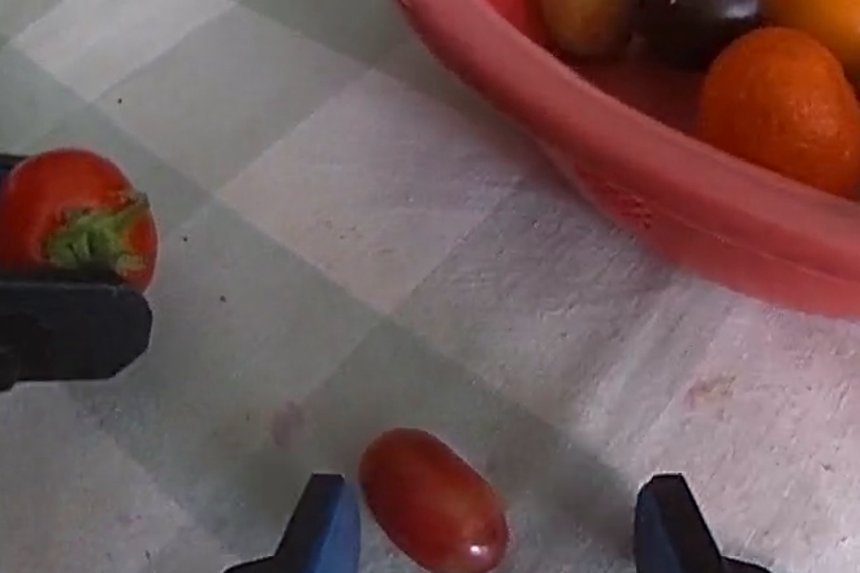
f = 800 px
For the small oval tomato at 68,209, the stationary target, which direction must the small egg-shaped red tomato at 422,491 be moved horizontally in the image?
=> Left.
Down or up: in the picture, where is the small oval tomato at 68,209 compared with the small egg-shaped red tomato at 422,491?
=> Up.
Quick check: is the small egg-shaped red tomato at 422,491 less than 0.032m wide? Write 1 for yes and 0 for no.
=> 1
